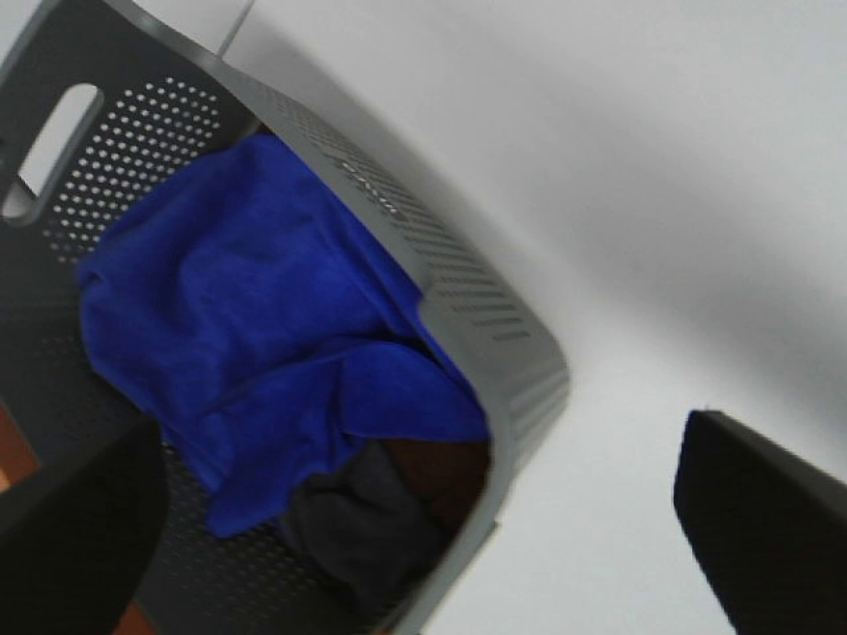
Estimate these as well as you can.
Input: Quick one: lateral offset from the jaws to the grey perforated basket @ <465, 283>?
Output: right: 29mm
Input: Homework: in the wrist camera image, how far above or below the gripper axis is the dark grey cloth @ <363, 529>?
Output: down: 228mm
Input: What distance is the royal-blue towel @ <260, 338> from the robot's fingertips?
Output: around 357mm
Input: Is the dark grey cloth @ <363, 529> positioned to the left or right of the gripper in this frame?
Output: left
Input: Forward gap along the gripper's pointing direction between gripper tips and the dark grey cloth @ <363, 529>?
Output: around 244mm
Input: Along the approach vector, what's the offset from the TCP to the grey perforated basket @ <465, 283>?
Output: around 246mm
